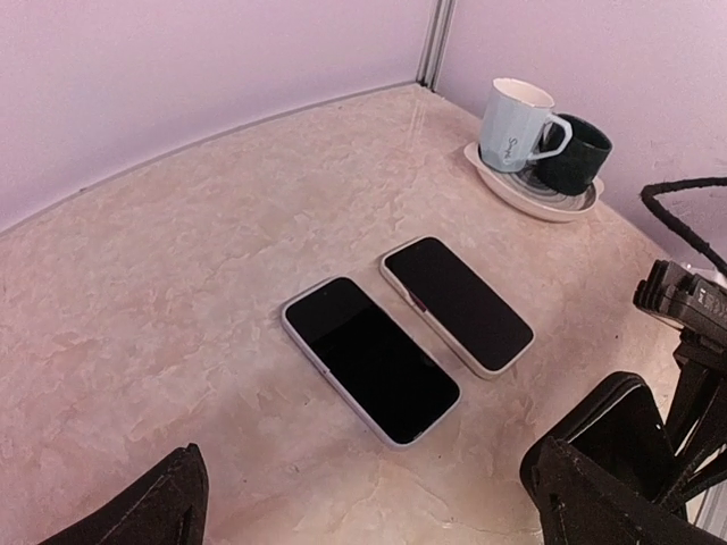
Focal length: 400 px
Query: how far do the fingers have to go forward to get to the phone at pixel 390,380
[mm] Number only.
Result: 167
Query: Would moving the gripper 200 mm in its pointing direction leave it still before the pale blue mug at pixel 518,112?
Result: Yes
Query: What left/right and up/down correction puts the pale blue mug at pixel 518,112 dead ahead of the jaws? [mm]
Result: right 182; up 70
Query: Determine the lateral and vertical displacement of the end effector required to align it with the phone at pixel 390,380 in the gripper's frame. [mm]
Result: right 19; down 115
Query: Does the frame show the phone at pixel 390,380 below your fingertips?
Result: No
